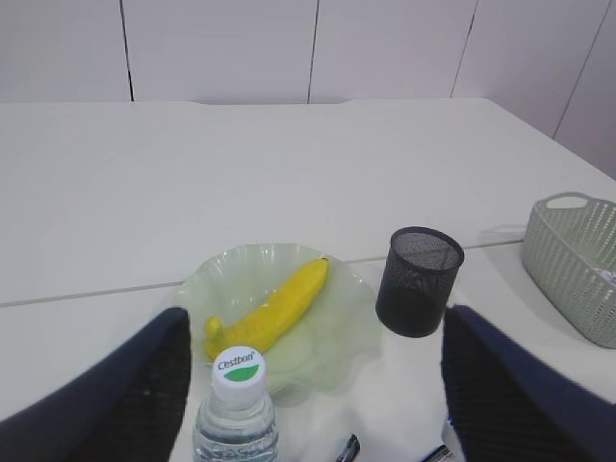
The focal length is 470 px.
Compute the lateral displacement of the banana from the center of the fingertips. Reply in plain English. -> Relative to the jaws, the side-to-side position of the banana is 0.042 m to the left.
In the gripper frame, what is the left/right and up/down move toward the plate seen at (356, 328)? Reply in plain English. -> To center the plate seen at (356, 328) on the tool axis, the gripper moves 0.048 m to the right and 0.233 m down.
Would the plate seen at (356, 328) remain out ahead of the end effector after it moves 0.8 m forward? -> no
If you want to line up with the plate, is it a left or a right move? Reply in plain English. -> To line up with the plate, the gripper must shift right.
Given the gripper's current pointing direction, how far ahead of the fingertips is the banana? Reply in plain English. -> In the pointing direction, the distance still to close between the jaws and the banana is 0.348 m.
